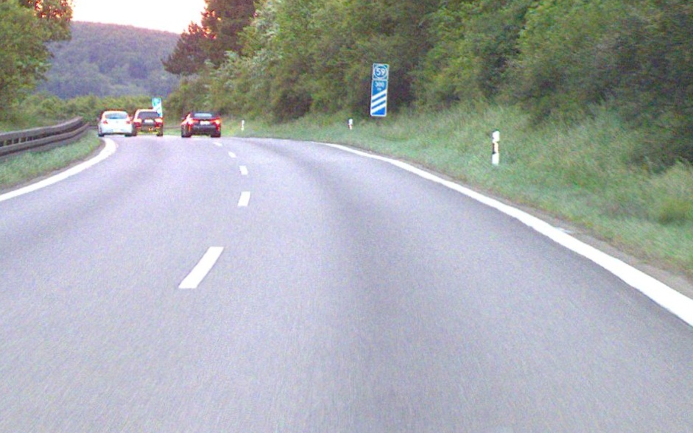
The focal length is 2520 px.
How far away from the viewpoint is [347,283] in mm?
21253

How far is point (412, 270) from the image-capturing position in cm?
2288

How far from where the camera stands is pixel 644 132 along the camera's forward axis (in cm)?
4847

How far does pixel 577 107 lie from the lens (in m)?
60.2

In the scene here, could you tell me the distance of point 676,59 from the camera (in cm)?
5070

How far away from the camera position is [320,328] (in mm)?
17006
